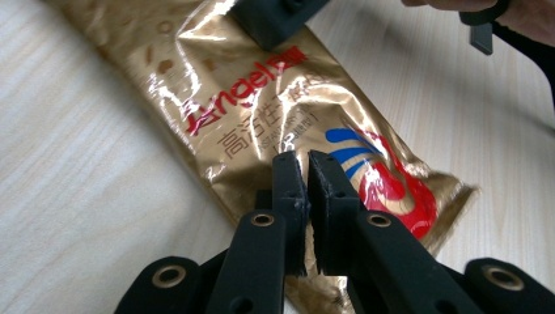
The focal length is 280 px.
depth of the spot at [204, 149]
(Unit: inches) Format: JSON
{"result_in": 4.2}
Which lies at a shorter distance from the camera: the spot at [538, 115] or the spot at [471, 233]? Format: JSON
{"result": "spot at [471, 233]"}
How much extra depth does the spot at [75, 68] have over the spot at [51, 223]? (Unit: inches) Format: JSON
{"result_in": 0.9}
